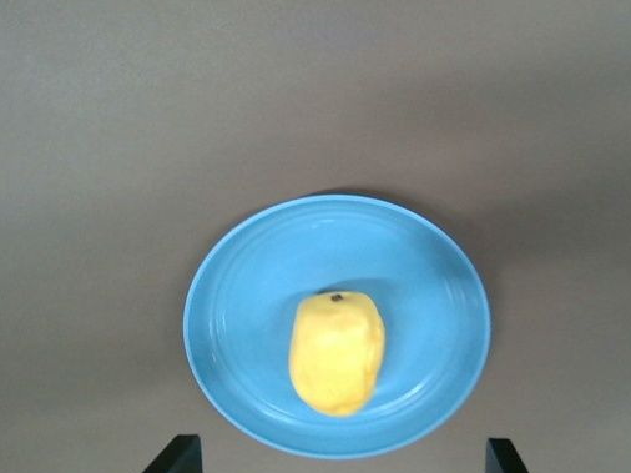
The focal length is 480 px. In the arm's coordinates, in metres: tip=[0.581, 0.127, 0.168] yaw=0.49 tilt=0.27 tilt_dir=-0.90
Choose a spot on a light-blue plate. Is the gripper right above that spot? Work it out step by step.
Light-blue plate: pixel (303, 247)
Where the gripper would land: (347, 268)
Offset right in the image ≈ -0.027 m
Offset up in the image ≈ 0.015 m
Image right, in the arm's axes = (cos(yaw), sin(yaw)) = (cos(0.49), sin(0.49)) = (0.882, 0.471)
Image up, in the arm's axes = (-sin(yaw), cos(yaw)) = (-0.471, 0.882)
Move = offset right × image right + offset up × image up = -0.027 × (0.882, 0.471) + 0.015 × (-0.471, 0.882) = (-0.031, 0.001) m
Target = tip + move = (0.581, 0.127) + (-0.031, 0.001) = (0.550, 0.128) m
Distance to move = √((-0.031)² + 0.001²) = 0.031 m
Lined up (within 0.02 m)? 0.031 ≥ 0.02, so no
